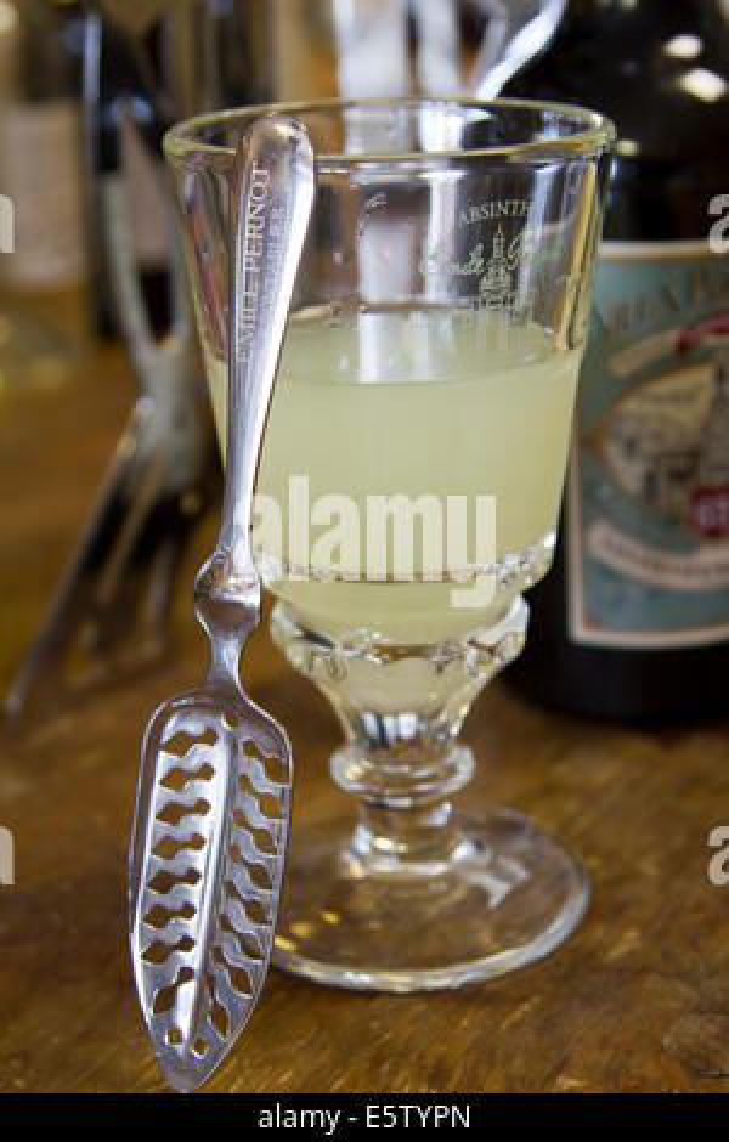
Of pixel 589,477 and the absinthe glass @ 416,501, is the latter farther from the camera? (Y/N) N
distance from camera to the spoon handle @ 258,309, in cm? Depth: 44.1 cm.
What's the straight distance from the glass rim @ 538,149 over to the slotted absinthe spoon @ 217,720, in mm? Straight line: 110 mm.
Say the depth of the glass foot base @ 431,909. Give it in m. 0.506 m, roughly.
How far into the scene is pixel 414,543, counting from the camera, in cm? Close to 46.7 cm.
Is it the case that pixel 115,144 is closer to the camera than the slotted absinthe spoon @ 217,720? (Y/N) N
